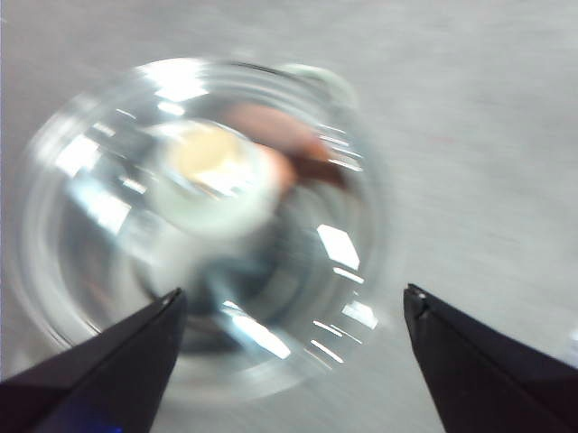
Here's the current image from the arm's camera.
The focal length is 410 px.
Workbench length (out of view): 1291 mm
Query: Estimate how far from the lens the point at (289, 143) is.
Result: 0.345 metres
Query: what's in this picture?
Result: A blurry view of a round, clear lid with a pale knob on a grey surface, with two dark gripper fingers at the bottom edge.
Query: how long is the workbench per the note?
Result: The workbench is 1291 mm long.
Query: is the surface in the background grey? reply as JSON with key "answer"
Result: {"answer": "yes"}
Query: Can you estimate how far the surface at (485, 255) is from the surface at (357, 31)?
Result: 0.334 metres
Query: Could you estimate how far the knob at (211, 176) is from the camera?
Result: 0.223 metres
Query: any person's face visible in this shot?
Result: No, no face visible.
Query: how far is it the knob at (211, 176) to the point at (289, 143)
Result: 0.135 metres
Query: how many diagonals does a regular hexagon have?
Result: A regular hexagon has 9 diagonals.
